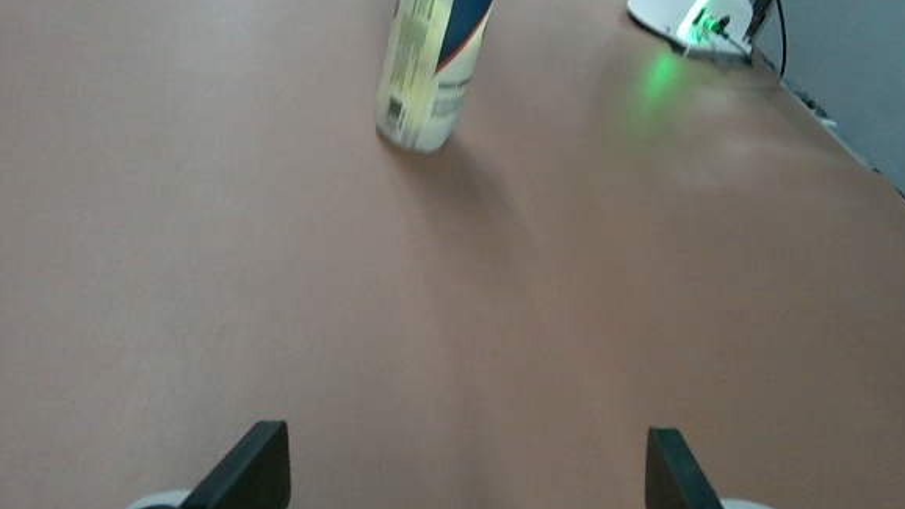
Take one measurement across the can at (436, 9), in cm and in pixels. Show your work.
Actual size ≈ 6.9 cm
Endpoints: (398, 3), (487, 19)
Apparent size = √((487 - 398)² + (19 - 3)²) = 90 px
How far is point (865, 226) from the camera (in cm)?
70.3
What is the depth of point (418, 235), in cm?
46.6
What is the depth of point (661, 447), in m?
0.137
